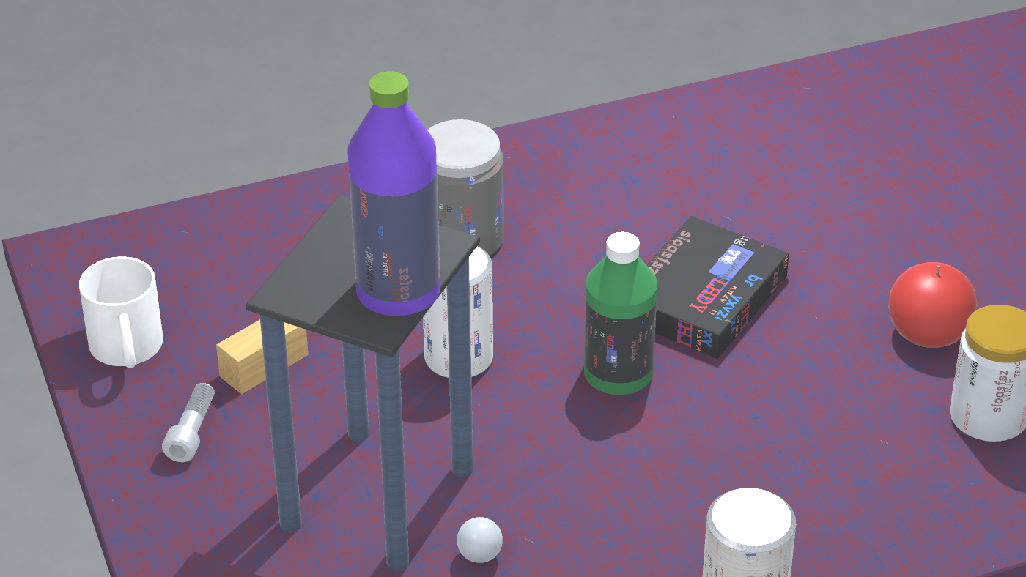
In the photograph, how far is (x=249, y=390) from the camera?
227.0 cm

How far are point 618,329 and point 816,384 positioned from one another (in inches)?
8.20

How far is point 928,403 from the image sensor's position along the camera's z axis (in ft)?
7.392

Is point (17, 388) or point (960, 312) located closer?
point (960, 312)

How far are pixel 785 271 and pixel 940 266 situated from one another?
0.168 metres

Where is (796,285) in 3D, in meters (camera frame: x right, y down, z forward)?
(0.281, -0.003, 2.382)

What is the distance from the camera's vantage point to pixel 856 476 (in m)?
2.181

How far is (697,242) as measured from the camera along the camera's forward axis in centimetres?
238.5

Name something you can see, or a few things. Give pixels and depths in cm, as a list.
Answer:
- bolt (188,426): 219.8 cm

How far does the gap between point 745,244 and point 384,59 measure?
1635mm

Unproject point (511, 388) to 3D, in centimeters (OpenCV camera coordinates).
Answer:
(-0.1, 9.5, 227.1)

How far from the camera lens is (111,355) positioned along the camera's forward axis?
7.508ft

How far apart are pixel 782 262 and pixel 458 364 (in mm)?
426

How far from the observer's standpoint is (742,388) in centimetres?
227.0

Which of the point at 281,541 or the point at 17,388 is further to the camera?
the point at 17,388

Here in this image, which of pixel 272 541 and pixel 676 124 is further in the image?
pixel 676 124

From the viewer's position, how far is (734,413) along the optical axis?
224.4 cm

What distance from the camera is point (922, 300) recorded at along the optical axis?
226.4 cm
